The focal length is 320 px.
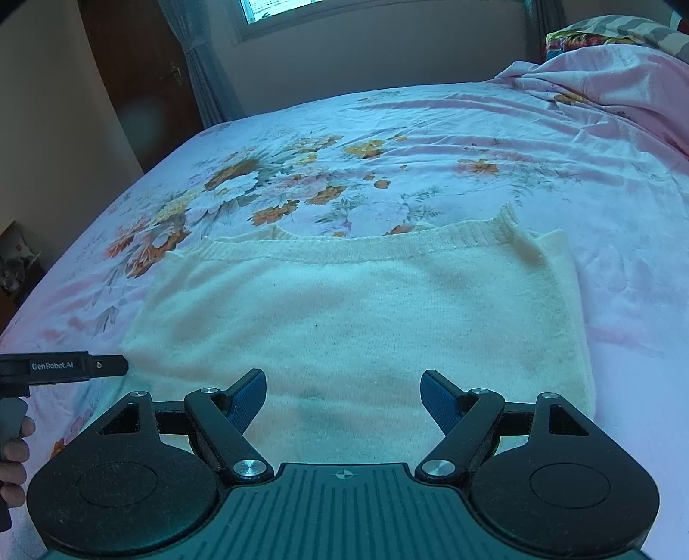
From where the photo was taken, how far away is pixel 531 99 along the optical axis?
564 millimetres

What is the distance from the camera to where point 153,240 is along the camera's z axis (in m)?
0.451

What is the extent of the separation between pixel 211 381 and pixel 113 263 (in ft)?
1.325

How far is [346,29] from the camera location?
4.101 feet

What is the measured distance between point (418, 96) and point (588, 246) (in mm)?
659

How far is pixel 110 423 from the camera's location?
0.065 metres

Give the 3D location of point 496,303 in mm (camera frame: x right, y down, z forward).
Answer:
(104, 4, 198)

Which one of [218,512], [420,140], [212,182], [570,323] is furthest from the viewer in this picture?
[212,182]

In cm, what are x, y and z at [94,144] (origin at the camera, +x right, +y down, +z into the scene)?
(-187.4, -117.4, 170.2)

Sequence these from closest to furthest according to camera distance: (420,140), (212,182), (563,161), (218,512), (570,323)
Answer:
(218,512) → (570,323) → (563,161) → (420,140) → (212,182)

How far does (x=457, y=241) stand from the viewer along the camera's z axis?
248 mm

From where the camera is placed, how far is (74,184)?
63.77 inches

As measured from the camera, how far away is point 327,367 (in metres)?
0.201

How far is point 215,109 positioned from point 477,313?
1934 millimetres

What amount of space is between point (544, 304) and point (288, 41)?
74.00 inches

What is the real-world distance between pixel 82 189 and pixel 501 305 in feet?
8.621

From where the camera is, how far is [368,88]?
145.0cm

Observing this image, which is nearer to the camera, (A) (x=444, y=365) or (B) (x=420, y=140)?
(A) (x=444, y=365)

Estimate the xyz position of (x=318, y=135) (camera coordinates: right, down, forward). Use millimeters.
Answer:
(-47, -334, 604)

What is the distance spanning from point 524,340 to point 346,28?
1.794 meters

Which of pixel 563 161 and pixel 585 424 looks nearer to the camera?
pixel 585 424

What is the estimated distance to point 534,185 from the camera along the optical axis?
0.300m
